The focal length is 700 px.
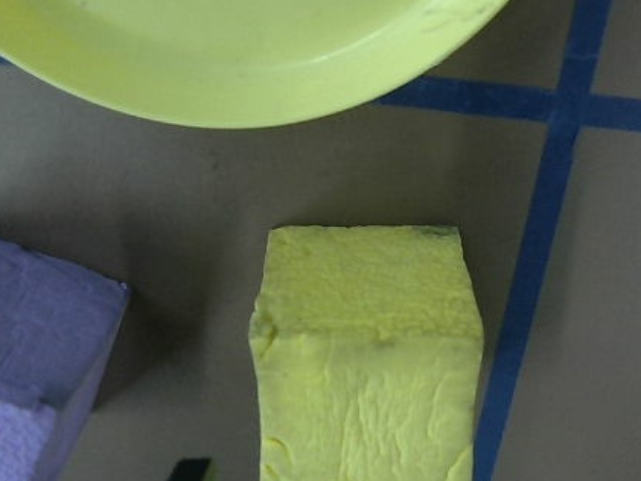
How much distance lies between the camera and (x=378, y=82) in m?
0.182

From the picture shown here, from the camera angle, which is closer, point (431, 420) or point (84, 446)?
point (431, 420)

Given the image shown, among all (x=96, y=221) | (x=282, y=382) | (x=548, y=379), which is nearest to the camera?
(x=282, y=382)

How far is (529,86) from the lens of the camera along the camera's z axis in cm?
19.9

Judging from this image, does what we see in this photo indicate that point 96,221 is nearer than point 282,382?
No

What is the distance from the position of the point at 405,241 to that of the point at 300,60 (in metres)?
0.062

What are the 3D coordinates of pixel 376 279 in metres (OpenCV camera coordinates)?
(0.015, 0.011, 0.193)

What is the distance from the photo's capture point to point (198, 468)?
0.142 meters

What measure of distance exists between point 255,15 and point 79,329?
0.101 m

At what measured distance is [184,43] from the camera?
0.193 metres

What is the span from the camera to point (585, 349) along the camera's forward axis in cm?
23.9

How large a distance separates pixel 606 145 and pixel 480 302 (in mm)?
65

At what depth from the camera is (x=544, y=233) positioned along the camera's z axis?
220 millimetres

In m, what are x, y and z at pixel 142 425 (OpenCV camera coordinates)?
(-0.063, 0.066, 0.260)

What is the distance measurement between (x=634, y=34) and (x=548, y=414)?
0.136 m

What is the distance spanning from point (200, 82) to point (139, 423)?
13.1 cm

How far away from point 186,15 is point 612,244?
14.7 centimetres

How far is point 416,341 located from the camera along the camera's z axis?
0.170 meters

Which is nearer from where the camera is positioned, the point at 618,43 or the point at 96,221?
the point at 618,43

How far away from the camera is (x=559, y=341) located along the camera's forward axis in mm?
238

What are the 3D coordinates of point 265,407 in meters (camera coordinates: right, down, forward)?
(-0.013, 0.041, 0.179)

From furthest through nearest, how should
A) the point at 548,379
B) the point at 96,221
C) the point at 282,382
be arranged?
the point at 548,379
the point at 96,221
the point at 282,382

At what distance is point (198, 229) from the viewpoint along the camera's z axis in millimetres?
224
